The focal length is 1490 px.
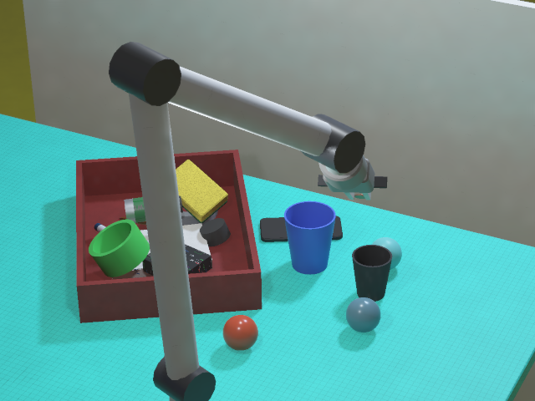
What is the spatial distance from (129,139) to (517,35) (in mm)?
948

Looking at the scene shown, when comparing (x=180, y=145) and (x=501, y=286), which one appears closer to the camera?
(x=501, y=286)

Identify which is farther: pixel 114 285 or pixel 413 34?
pixel 413 34

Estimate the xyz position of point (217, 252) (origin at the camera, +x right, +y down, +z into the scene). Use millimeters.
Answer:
(-87, 91, 2616)

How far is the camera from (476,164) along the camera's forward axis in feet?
9.459

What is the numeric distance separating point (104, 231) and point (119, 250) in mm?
84

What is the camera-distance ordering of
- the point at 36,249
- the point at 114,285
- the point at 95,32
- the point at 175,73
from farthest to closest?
the point at 95,32 > the point at 36,249 > the point at 114,285 > the point at 175,73

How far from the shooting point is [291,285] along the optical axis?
253.6 centimetres

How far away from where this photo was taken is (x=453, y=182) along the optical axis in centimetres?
292.9

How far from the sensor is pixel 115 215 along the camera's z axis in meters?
2.723

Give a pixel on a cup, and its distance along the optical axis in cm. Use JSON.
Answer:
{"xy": [309, 236], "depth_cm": 250.6}

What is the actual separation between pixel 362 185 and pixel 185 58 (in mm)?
1068

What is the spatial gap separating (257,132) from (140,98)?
0.176 m

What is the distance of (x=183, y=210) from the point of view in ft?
8.964

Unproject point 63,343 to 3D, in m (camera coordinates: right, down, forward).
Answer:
(-0.328, 0.231, 2.407)

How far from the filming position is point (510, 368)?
2.341 meters

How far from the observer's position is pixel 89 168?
2.749 m

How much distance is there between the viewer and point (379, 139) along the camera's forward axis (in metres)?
2.958
